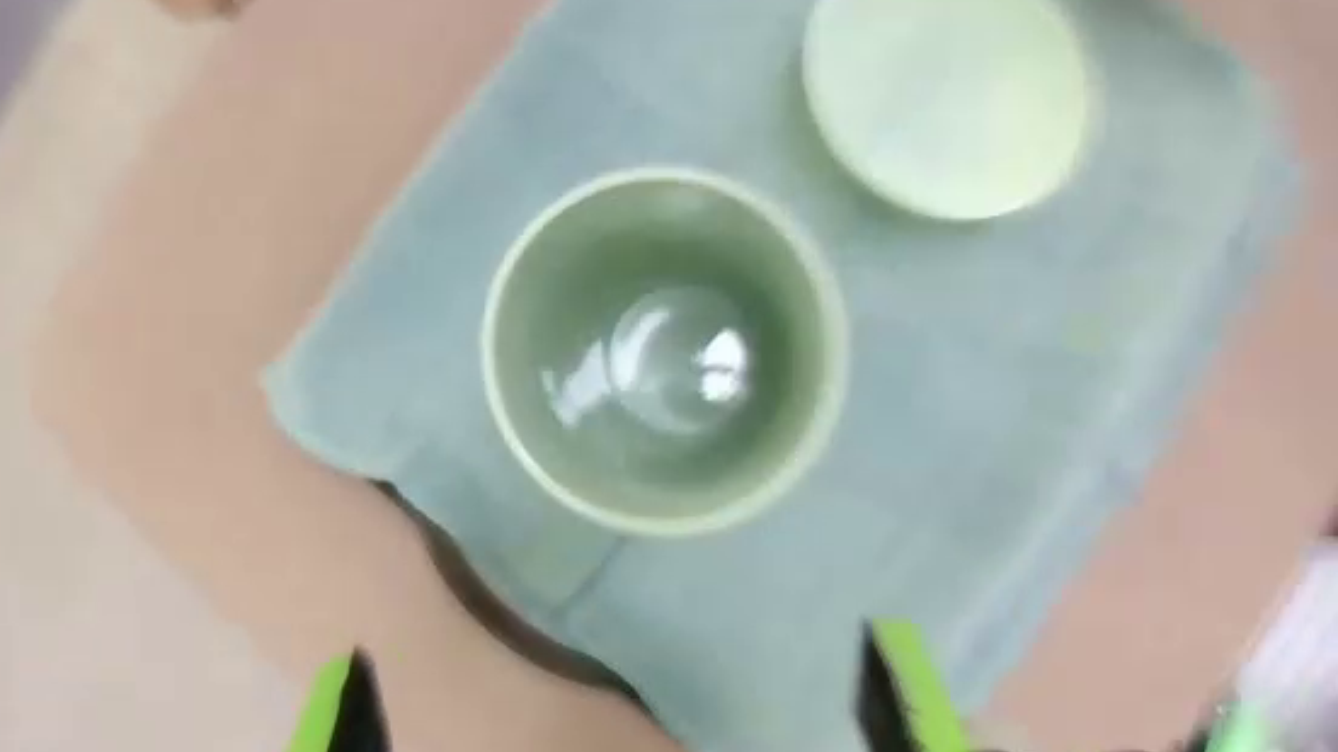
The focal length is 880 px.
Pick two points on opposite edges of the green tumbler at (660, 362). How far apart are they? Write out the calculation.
Physical span: about 8.7 cm
Endpoints: (660, 175), (660, 534)
Span in pixels = 534 - 175 = 359 px
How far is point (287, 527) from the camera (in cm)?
39.8
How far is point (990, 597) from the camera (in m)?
0.329
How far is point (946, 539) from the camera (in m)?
0.343
